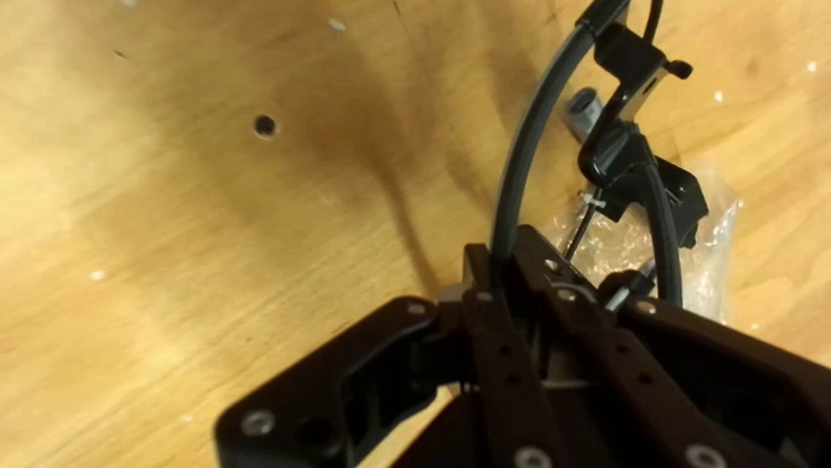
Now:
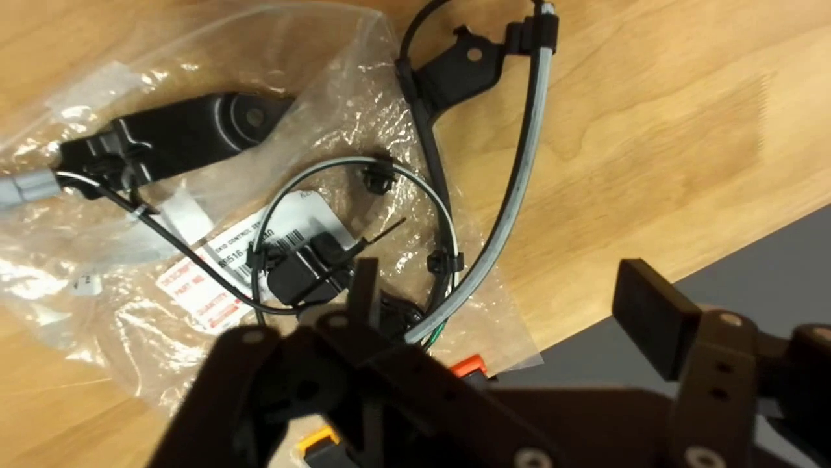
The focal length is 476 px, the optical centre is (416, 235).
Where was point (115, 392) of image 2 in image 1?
out of view
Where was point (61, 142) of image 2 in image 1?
hidden
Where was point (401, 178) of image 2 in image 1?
hidden
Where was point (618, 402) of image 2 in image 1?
on the gripper
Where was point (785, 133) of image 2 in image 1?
out of view
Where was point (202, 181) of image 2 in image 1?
hidden
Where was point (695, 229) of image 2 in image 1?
out of view
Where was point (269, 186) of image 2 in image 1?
hidden
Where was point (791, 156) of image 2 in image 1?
out of view
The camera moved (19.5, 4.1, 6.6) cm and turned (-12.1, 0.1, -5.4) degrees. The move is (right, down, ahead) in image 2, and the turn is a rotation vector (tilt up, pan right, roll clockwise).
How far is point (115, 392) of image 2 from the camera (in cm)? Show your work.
Same point in image 1: out of view, so can't triangulate
Depth ≈ 30.1 cm
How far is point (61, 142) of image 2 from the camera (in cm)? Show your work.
Same point in image 1: hidden, so can't triangulate
Depth ≈ 22.3 cm
